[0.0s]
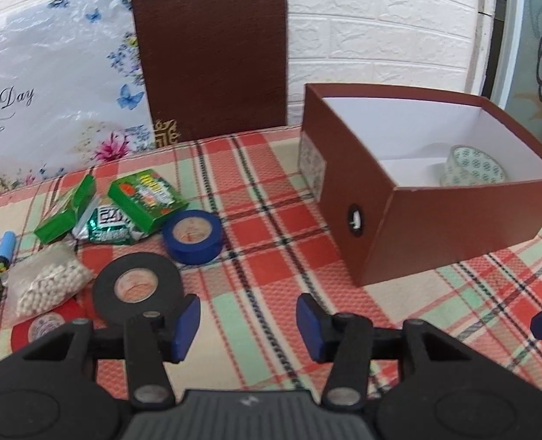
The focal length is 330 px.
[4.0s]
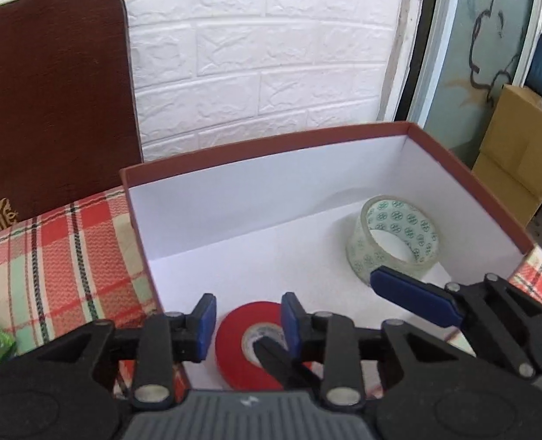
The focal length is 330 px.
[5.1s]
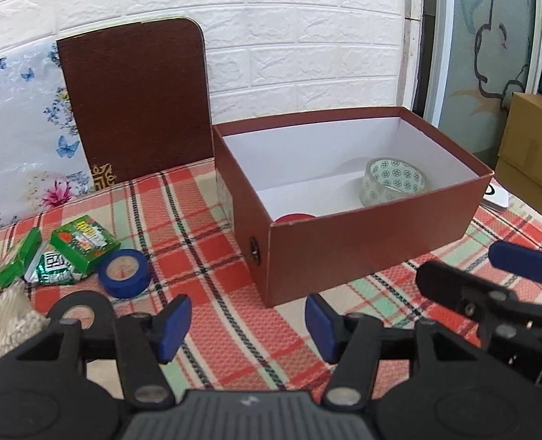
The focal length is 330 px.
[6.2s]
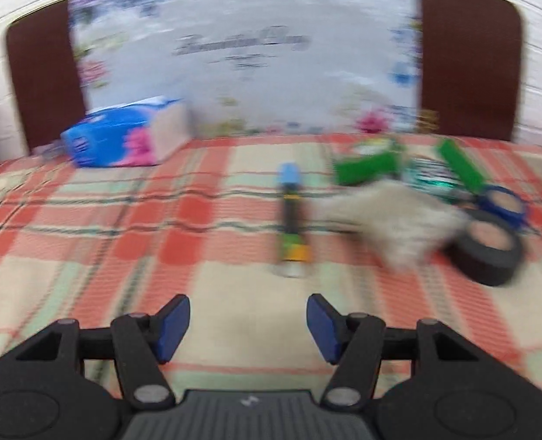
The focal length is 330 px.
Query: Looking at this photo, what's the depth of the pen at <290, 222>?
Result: about 0.237 m
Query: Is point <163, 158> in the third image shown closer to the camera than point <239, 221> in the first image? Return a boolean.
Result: false
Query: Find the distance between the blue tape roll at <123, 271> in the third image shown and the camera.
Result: about 0.311 m
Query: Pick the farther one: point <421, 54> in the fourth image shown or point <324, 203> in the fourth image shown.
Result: point <421, 54> in the fourth image shown
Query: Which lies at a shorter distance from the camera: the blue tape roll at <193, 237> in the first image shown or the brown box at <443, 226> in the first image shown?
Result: the brown box
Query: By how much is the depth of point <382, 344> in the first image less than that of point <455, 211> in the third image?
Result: 0.232 m
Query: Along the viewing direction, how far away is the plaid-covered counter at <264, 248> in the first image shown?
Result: about 0.301 m
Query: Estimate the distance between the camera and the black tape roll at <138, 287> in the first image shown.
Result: about 0.240 m
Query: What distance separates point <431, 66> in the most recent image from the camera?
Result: about 0.383 m
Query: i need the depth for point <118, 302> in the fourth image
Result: about 0.188 m
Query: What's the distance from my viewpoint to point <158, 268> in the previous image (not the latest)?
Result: about 0.338 m
